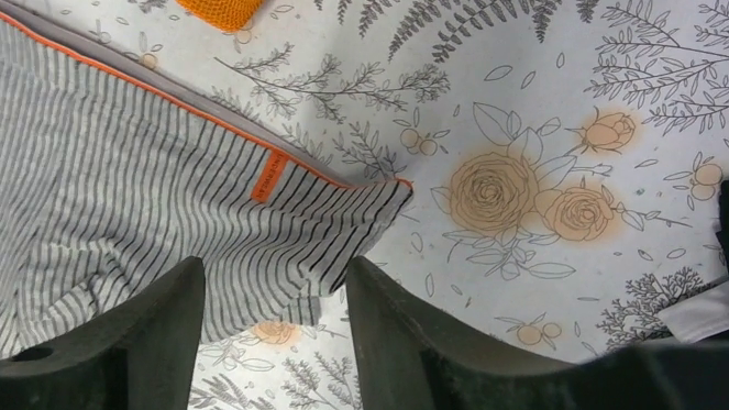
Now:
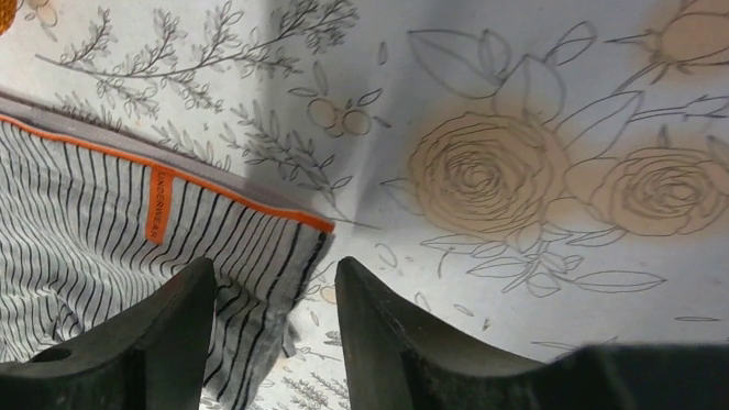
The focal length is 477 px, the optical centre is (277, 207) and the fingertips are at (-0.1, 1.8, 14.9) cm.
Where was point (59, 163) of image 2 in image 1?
[192, 133]
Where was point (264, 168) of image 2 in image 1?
[354, 167]
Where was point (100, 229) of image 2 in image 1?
[210, 186]
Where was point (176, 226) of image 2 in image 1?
[280, 192]
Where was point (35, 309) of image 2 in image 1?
[73, 262]
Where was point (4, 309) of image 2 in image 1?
[35, 258]
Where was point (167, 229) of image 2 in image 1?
[272, 193]
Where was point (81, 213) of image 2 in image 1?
[196, 173]
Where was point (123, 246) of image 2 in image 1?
[230, 200]
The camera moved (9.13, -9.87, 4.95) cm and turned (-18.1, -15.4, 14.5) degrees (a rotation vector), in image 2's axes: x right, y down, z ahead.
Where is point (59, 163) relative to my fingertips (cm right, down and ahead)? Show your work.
Same point in image 1: (192, 133)
Lens distortion: small
Corrected for the turn = (192, 133) rotated by (18.1, 15.4, -14.5) degrees = (281, -21)
Shift in x = 281 - 59 = 222 px
Pixels from centre = 281 - 277 = 4 px
Depth = (focal length × move right - pixels from centre × move ahead) / shift = (477 × 9.13 - 4 × 4.95) / 222 = (4355.01 - 19.8) / 222 = 4335.21 / 222 = 19.5 cm
Right of the camera = (x - centre x) × depth / focal length = (59 - 277) × 19.5 / 477 = -8.9 cm
Down from the camera = (y - centre y) × depth / focal length = (163 - 207) × 19.5 / 477 = -1.8 cm
Offset = (right, down, depth) - fingertips = (-8.9, -1.8, 19.5) - (-0.1, 1.8, 14.9) = (-8.8, -3.6, 4.6) cm
Would the fingertips close on that exact spot? no
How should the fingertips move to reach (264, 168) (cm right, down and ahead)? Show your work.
Same point in image 1: (354, 167)
Lens distortion: small
Corrected for the turn = (354, 167) rotated by (18.1, 15.4, -14.5) degrees = (472, -45)
Shift in y = -45 - 168 = -213 px
Pixels from centre = -45 - 207 = -252 px
Depth = (focal length × move down - pixels from centre × move ahead) / shift = (477 × (-9.87) - (-252) × 4.95) / (-213) = (-4707.99 - (-1247.4)) / (-213) = -3460.59 / (-213) = 16.2 cm
Right of the camera = (x - centre x) × depth / focal length = (264 - 277) × 16.2 / 477 = -0.4 cm
Down from the camera = (y - centre y) × depth / focal length = (168 - 207) × 16.2 / 477 = -1.3 cm
Offset = (right, down, depth) - fingertips = (-0.4, -1.3, 16.2) - (-0.1, 1.8, 14.9) = (-0.3, -3.1, 1.3) cm
Would the fingertips close on that exact spot? no
